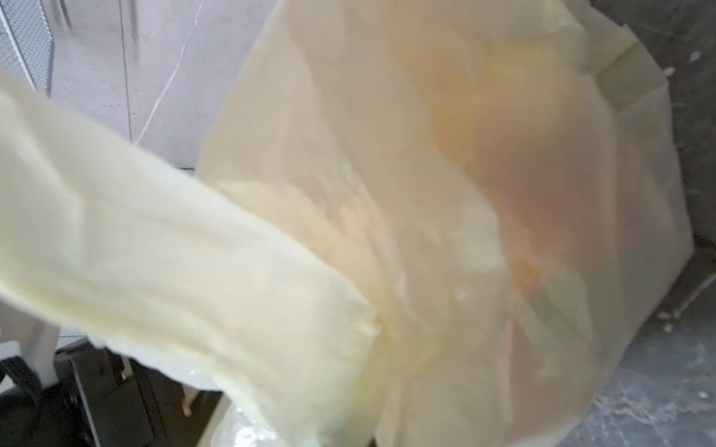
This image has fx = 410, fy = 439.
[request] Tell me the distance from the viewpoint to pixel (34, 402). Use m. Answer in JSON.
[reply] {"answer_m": 0.175}
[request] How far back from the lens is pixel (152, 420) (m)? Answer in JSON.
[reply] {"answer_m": 0.185}
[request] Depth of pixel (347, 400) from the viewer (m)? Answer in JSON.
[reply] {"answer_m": 0.094}
